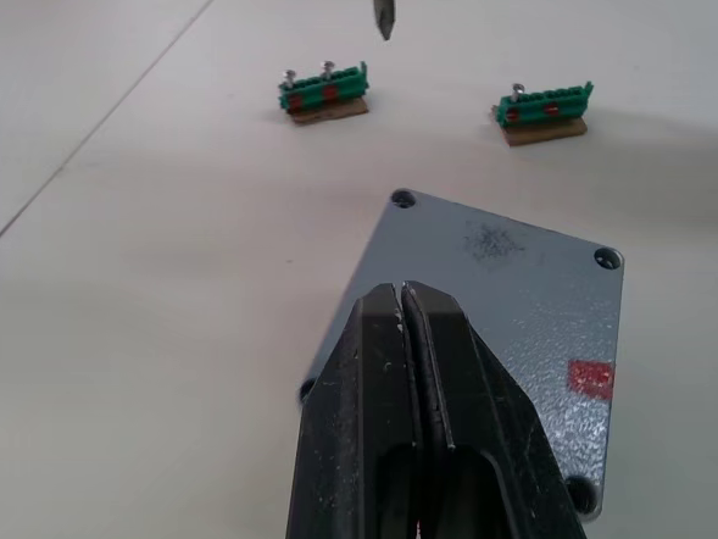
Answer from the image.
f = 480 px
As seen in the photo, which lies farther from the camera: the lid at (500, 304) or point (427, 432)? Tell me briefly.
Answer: The lid at (500, 304) lies farther out.
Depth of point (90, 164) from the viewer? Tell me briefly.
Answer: It's about 23.5 cm away.
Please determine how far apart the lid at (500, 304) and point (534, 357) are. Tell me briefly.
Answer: That's roughly 1.6 cm.
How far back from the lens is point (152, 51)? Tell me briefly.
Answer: Point (152, 51) sits about 29.0 cm away.
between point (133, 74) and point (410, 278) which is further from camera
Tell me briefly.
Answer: Point (133, 74) is further.
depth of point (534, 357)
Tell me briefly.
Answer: Somewhere near 12.2 cm.
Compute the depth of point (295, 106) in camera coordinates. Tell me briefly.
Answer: Maybe 24.7 cm.
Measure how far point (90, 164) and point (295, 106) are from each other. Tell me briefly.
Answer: Close to 10.7 cm.
